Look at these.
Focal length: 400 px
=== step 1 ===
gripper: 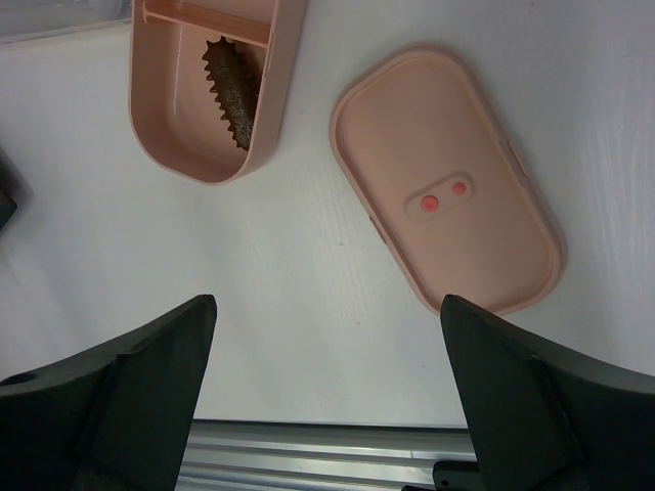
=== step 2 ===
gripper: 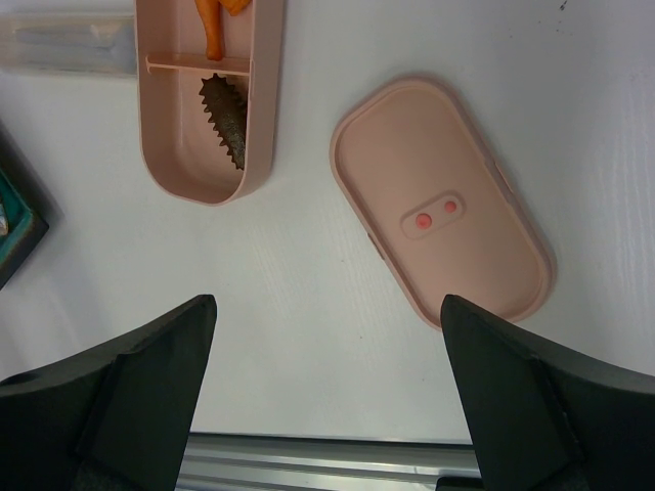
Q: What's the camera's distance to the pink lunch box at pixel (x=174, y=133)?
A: approximately 13.4 in
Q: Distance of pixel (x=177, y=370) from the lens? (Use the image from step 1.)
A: approximately 4.5 in
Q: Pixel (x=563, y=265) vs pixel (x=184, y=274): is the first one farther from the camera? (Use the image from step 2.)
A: nope
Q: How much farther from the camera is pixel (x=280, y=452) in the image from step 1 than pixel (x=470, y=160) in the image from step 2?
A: 6.2 in
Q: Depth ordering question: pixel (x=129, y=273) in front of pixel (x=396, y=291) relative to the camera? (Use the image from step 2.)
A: nope
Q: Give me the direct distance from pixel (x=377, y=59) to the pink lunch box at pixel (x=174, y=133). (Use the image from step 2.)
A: approximately 7.1 in
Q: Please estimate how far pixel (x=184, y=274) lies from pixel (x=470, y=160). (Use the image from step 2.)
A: approximately 11.3 in
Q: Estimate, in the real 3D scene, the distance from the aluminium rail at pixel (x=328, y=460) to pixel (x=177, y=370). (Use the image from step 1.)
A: approximately 13.3 in
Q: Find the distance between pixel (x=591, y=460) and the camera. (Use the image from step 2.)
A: approximately 2.6 in
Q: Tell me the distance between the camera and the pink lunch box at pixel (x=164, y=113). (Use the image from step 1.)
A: approximately 12.1 in
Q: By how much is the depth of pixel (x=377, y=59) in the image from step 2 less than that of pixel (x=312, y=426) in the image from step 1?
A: 4.7 in
